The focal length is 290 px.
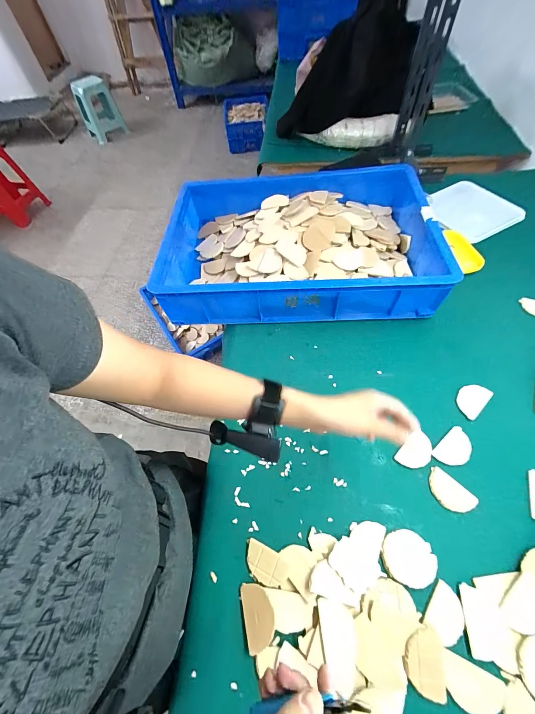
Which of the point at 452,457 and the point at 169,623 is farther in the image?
the point at 452,457

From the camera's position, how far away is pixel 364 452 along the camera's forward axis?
0.491m

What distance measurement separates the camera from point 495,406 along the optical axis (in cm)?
51.8

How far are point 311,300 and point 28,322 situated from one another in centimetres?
50.3

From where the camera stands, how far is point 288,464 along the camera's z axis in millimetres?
491

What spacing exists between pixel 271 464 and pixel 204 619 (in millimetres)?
219

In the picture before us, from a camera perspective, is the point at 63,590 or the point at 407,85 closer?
the point at 63,590

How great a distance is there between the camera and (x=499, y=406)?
0.517m

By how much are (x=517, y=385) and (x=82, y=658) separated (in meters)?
0.690

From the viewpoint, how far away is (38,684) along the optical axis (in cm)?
14.9

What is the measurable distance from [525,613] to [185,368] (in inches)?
20.45

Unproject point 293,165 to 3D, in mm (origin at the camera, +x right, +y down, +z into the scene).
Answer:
(96, -705, 1066)

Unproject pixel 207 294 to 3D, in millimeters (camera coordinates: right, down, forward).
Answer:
(-119, -125, 574)

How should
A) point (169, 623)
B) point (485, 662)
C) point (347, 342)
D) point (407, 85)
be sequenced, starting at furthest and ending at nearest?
point (407, 85)
point (347, 342)
point (485, 662)
point (169, 623)

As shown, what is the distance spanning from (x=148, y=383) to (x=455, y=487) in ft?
1.575

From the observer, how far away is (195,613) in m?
0.396

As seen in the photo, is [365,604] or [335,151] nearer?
[365,604]

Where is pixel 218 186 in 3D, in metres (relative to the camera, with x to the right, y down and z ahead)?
(-0.135, -0.468, 0.796)

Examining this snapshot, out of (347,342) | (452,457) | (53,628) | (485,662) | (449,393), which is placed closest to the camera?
(53,628)

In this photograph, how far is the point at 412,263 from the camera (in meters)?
0.707

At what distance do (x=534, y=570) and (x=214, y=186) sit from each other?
998 mm

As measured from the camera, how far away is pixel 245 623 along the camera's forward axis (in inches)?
15.06

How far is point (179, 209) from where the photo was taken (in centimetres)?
81.6
